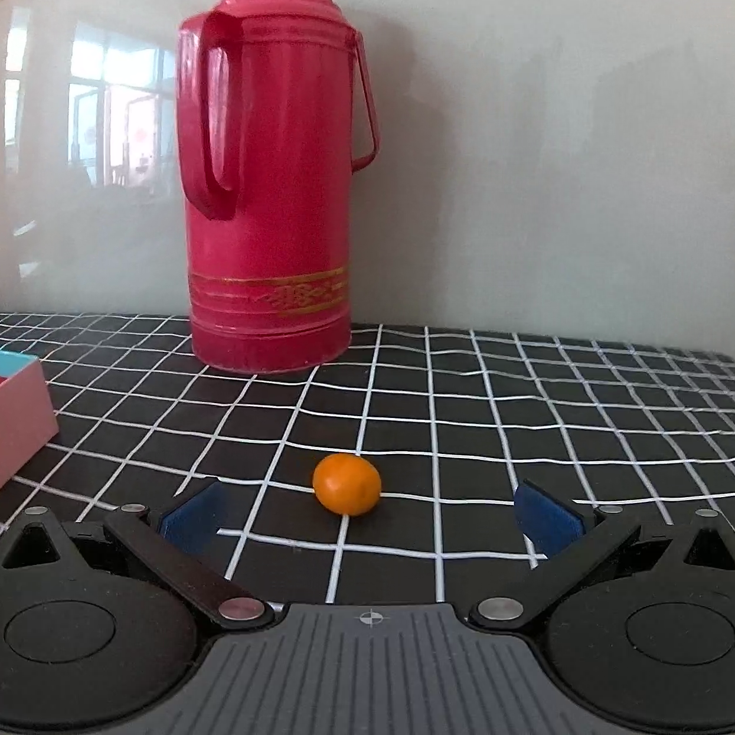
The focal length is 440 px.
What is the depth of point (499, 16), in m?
0.317
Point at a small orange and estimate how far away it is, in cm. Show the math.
Pixel: (347, 483)
Edges: (313, 484), (381, 484)
Apparent size = 381 - 313 = 68 px
True size ~ 3.2 cm
Distance = focal length * true size / apparent size = 440 * 3.2 / 68 = 20.7 cm
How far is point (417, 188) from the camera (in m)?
0.406
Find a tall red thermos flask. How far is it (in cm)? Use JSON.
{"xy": [265, 64], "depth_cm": 23.8}
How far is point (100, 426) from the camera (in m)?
0.259
